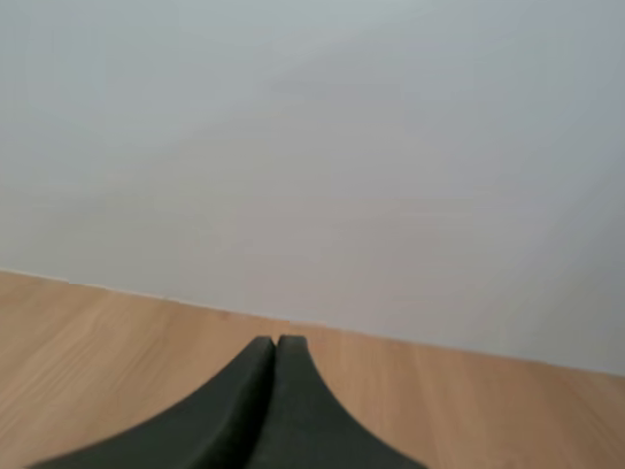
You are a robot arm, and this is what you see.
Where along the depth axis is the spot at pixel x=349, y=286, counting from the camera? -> 48.6 cm
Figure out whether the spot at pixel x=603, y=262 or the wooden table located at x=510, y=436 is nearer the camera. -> the wooden table located at x=510, y=436
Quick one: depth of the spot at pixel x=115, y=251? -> 49.7 cm
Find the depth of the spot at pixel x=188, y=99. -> 43.4 cm
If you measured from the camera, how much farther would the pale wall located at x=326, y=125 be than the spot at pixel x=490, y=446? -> 7.1 cm
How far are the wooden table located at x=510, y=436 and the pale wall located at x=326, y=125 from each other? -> 32.7 cm
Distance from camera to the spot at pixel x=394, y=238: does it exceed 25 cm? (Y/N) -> Y
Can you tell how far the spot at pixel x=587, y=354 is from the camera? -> 49.0 cm
